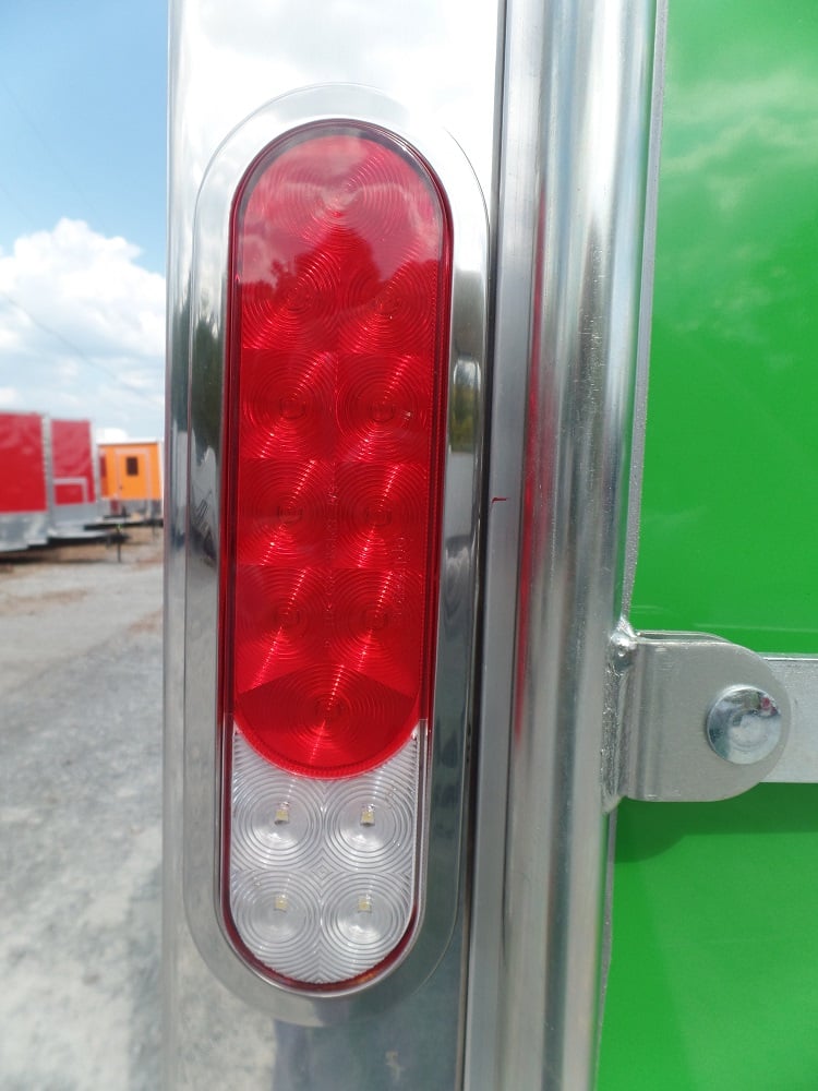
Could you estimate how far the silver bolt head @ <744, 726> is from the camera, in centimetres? 27.5cm
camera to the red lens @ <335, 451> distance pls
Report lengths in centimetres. 28.8cm
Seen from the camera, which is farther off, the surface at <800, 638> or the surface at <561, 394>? the surface at <800, 638>
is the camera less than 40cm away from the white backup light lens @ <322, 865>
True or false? true
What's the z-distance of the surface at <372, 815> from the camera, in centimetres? 30.1cm
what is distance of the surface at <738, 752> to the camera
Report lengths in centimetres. 27.5cm
